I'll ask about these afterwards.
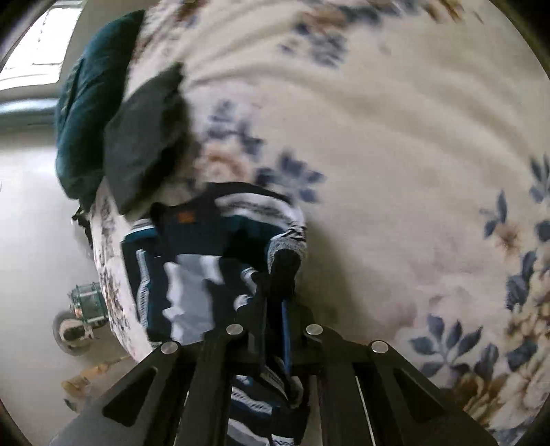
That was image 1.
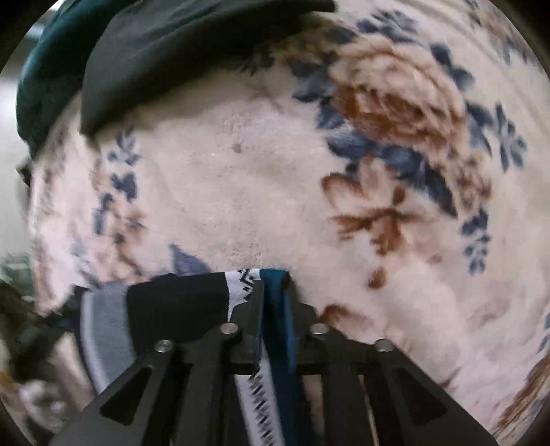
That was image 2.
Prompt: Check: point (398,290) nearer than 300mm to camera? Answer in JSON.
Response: {"answer": true}

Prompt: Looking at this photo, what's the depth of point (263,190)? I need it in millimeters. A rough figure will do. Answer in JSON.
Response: {"answer_mm": 130}

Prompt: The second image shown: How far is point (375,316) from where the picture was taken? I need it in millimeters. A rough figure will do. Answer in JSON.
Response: {"answer_mm": 109}

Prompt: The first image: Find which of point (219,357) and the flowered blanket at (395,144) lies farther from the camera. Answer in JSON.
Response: {"answer": "flowered blanket at (395,144)"}

